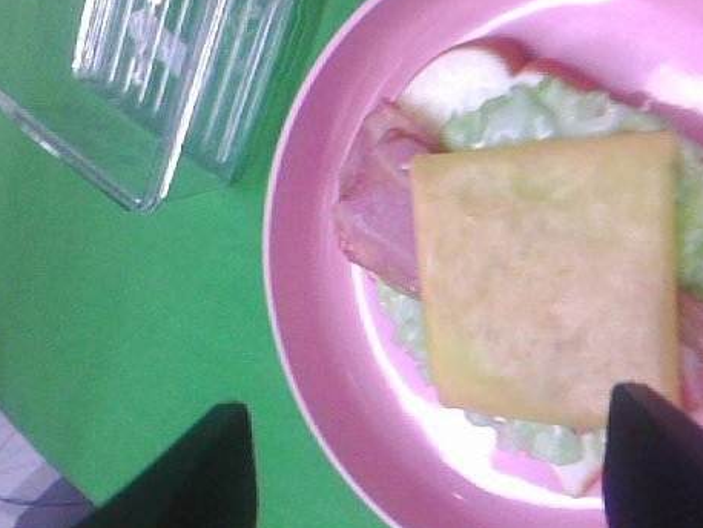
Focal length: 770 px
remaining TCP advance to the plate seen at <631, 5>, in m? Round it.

Depth-wise, along the approach, the plate seen at <631, 5> lies in front of the fingers by 0.14 m.

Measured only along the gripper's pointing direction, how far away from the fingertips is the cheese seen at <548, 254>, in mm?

Counting only the direction the gripper points, the cheese seen at <548, 254> is ahead of the jaw tips by 113 mm.

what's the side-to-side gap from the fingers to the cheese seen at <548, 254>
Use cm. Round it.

For the fingers to line up with the cheese seen at <548, 254>, the hand should shift 4 cm to the right.

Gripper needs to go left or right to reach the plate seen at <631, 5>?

In this image, the plate seen at <631, 5> sits on the gripper's right.

